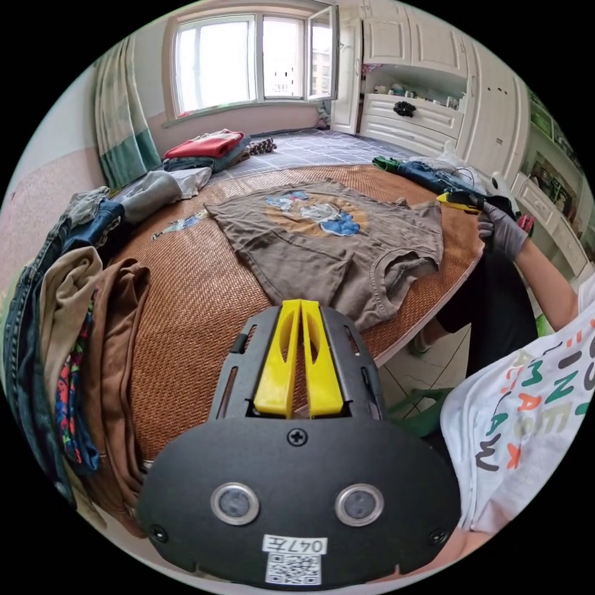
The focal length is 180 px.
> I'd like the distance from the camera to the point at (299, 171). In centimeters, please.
~73.2 centimeters
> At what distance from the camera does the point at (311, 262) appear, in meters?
~0.318 meters
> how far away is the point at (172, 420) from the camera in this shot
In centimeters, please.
~16.5 centimeters
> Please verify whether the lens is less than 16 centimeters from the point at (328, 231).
no
